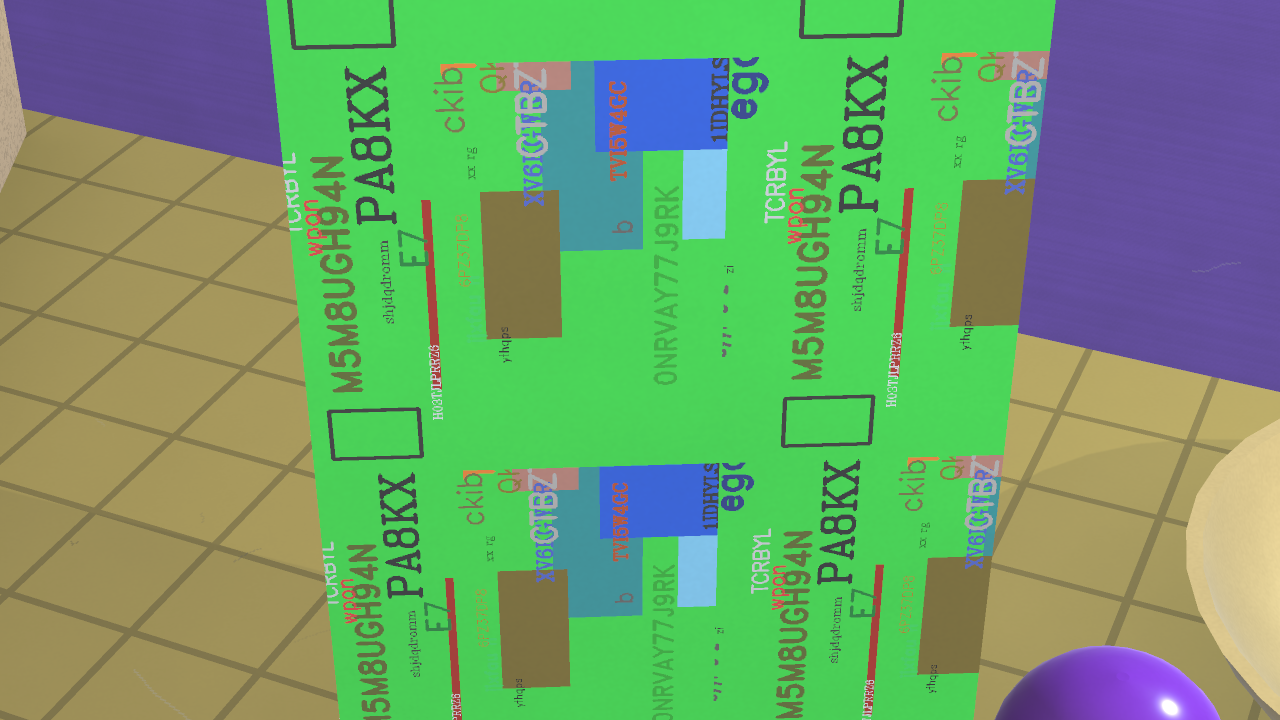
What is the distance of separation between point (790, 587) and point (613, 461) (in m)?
0.033

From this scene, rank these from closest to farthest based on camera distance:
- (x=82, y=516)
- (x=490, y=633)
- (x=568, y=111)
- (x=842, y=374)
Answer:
(x=568, y=111), (x=842, y=374), (x=490, y=633), (x=82, y=516)

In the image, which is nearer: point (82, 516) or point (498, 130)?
point (498, 130)

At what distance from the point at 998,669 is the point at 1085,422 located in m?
0.085

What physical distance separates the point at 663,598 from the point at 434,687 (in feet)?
0.118

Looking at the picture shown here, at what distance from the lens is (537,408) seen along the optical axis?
285 mm

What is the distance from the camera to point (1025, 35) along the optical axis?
0.849ft

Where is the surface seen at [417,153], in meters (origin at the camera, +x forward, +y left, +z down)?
(0.263, 0.027, -0.025)

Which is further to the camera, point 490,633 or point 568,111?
point 490,633

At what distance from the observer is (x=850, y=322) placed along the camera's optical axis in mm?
280

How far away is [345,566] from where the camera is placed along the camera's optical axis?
29.8 centimetres

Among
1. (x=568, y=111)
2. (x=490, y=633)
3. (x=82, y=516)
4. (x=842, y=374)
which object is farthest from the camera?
(x=82, y=516)

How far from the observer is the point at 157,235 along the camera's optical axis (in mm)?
542

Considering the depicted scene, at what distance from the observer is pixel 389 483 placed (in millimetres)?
290

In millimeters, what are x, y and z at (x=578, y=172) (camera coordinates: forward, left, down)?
(266, 7, -23)

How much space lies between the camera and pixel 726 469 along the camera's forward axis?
0.292m

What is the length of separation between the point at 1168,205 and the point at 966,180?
1.957ft

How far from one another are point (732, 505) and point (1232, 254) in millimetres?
590

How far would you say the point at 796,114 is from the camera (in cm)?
26.3

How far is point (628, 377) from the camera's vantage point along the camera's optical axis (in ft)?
0.928

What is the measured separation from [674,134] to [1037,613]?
19.0cm

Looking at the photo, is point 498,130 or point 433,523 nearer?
point 498,130

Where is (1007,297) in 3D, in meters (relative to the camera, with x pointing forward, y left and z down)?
(0.279, -0.047, -0.008)
